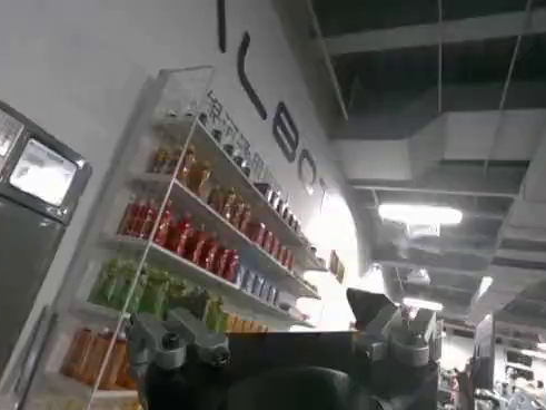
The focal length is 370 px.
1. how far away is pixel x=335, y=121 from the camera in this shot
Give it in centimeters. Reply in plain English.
Pixel x=335, y=121 has a depth from the camera of 510.2cm.
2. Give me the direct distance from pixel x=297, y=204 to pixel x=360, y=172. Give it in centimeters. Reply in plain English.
The real-world distance between pixel x=297, y=204 and pixel x=360, y=172 is approximately 182.7cm.
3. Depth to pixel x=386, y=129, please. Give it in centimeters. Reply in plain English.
Pixel x=386, y=129 has a depth from the camera of 463.6cm.
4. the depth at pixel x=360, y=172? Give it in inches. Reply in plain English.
The range from the camera to pixel x=360, y=172 is 217.6in.
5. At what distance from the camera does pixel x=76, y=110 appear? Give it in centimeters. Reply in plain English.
Pixel x=76, y=110 appears at a camera distance of 161.2cm.
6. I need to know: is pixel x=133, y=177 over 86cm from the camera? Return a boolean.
true
